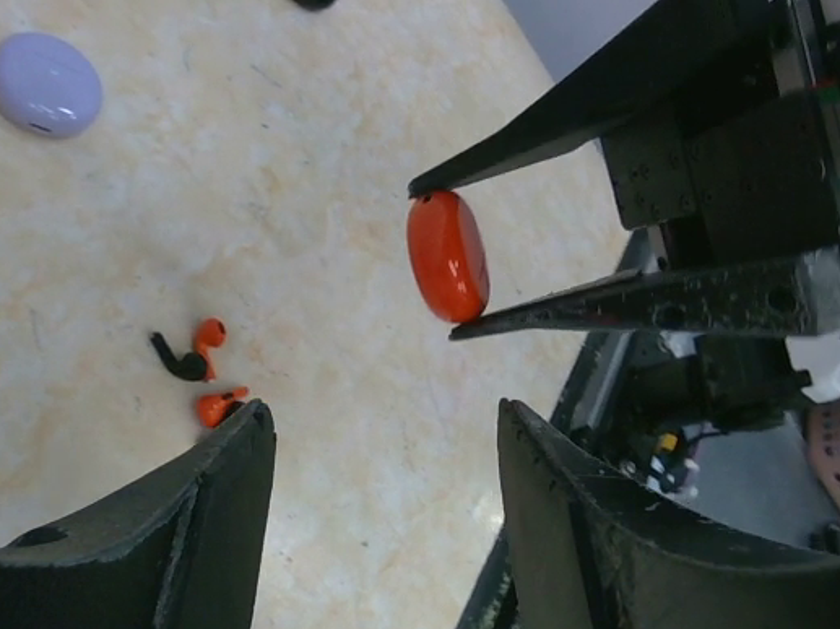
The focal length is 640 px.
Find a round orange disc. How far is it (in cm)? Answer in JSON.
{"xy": [445, 246], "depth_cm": 21.5}
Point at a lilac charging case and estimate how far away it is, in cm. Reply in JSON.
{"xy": [41, 83], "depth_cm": 29.2}
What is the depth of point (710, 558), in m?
0.071
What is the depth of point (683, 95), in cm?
19.4
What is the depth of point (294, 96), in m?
0.425
